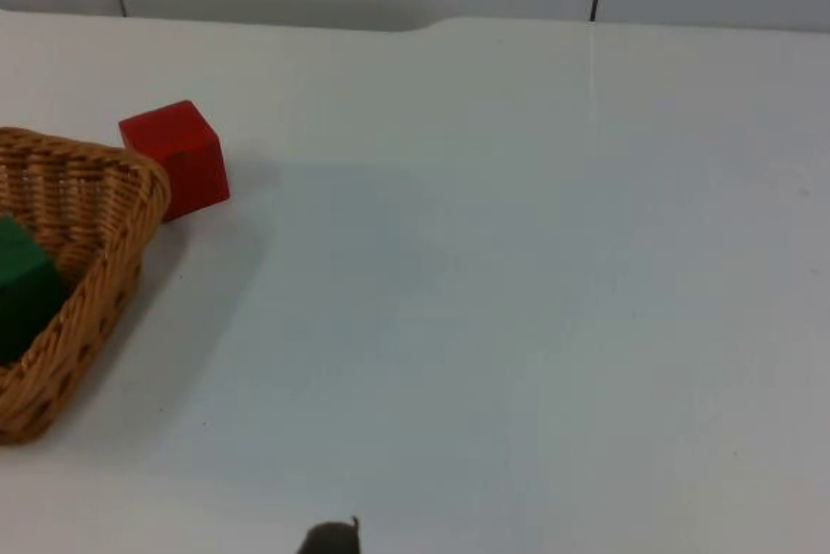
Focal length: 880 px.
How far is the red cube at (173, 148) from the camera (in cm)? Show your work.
True span ≈ 6.7 cm
Endpoints: (158, 108), (196, 209)
Span in pixels = √((196 − 158)² + (209 − 108)²) = 108 px
Distance from the camera = focal length × true span ÷ span in pixels = 880 × 6.7 ÷ 108 = 54.6 cm
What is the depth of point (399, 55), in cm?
69.5
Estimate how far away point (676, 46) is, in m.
0.698
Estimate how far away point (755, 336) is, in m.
0.504
